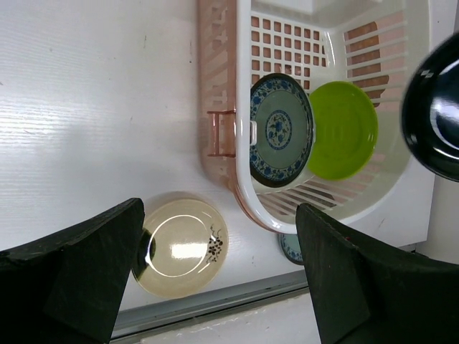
Direction in the image for moving the lime-green plate at pixel (345,114) to the tan plate at pixel (182,251)? Answer up or down. down
Camera directions only: what left/right, up/down and forward/back move takes the tan plate at pixel (182,251) to the black plate at pixel (431,104)? right by 25.9 cm, up by 18.2 cm, back by 17.1 cm
Keeping the tan plate at pixel (182,251) where it is, which way must the lime-green plate at pixel (345,114) be moved to reach it, right or left? left
Considering only straight-line distance, is the teal plate at pixel (281,109) more than 20 cm from the gripper's fingertips? yes
Does moving the gripper forward 40 cm result in the fingertips passing the lime-green plate at pixel (345,114)? yes
